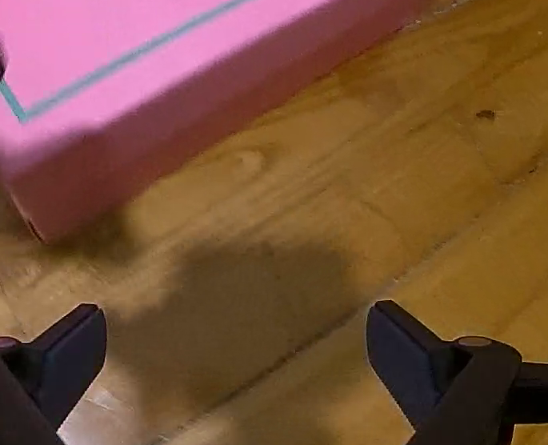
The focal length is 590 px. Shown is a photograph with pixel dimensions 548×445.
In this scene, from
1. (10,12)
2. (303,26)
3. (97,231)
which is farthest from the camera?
(97,231)

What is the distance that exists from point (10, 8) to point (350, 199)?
239mm

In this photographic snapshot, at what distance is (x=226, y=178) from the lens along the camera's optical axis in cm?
36.7

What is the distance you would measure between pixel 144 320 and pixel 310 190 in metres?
0.130

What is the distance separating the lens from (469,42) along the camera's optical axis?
44.7 centimetres

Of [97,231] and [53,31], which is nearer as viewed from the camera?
[53,31]

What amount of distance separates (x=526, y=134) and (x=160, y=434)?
1.120 feet

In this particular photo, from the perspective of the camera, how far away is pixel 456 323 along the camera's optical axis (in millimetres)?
382

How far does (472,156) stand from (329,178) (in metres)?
0.116

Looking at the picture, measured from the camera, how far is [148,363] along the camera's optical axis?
1.077ft

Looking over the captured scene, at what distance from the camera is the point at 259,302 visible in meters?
0.353

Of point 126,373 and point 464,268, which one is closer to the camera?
point 126,373

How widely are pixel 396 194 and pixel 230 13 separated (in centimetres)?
18.9

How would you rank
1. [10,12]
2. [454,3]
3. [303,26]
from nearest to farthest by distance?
1. [10,12]
2. [303,26]
3. [454,3]

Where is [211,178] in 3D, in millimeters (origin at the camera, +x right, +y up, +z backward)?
(-38, 26, -364)

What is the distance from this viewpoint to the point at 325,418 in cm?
34.5

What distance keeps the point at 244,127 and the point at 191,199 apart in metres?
0.058

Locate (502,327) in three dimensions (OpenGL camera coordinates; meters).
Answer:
(0.158, -0.074, -0.391)

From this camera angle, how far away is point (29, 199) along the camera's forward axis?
24.2 centimetres

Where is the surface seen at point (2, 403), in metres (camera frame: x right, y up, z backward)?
(-0.038, -0.026, -0.076)

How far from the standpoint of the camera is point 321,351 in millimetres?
355

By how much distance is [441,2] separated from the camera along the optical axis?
1.474ft

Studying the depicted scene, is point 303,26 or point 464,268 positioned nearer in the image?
point 303,26
